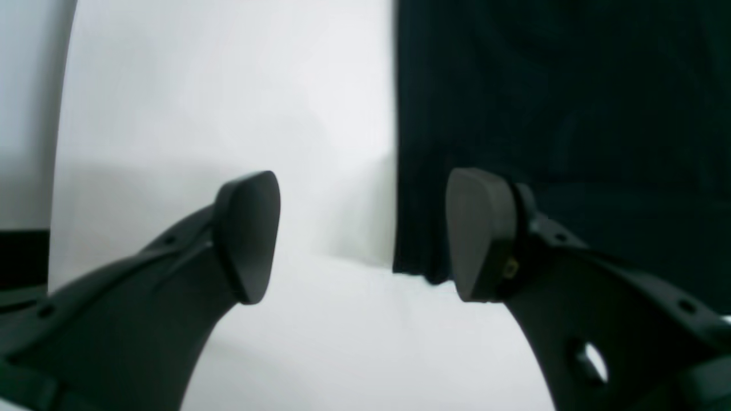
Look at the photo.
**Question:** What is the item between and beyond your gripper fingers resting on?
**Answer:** a white surface

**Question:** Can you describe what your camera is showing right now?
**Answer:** My two dark gripper fingers are open above a white surface, with a piece of dark fabric lying on the right.

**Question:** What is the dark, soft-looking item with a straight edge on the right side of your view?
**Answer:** a piece of dark fabric

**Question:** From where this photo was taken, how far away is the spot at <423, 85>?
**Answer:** 227 mm

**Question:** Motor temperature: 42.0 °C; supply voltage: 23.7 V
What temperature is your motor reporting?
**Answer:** 42.0 °C

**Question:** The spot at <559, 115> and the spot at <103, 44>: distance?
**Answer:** 382 mm

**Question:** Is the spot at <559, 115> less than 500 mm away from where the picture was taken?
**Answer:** yes

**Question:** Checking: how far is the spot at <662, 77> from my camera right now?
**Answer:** 203 mm

